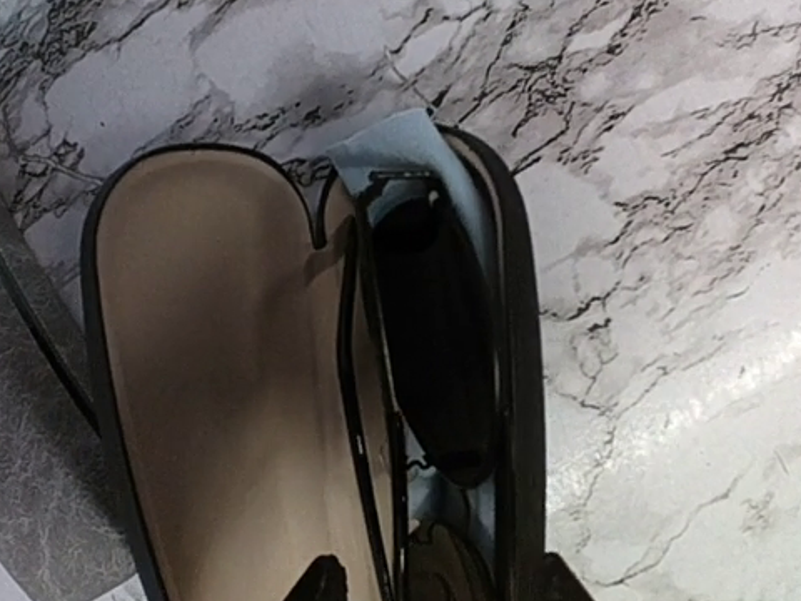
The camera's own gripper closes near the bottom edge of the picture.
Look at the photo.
Move the jaws to point at the open black oval case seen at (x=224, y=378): how far each way?
(A) 4.9 centimetres to the right, 1.7 centimetres up
(B) 4.9 centimetres to the left, 1.7 centimetres up
Answer:
(B) 4.9 centimetres to the left, 1.7 centimetres up
So how far away from us is the open black oval case in this picture?
(A) 8.0 centimetres
(B) 28.3 centimetres
(C) 12.2 centimetres
(D) 18.6 centimetres
Answer:
(C) 12.2 centimetres
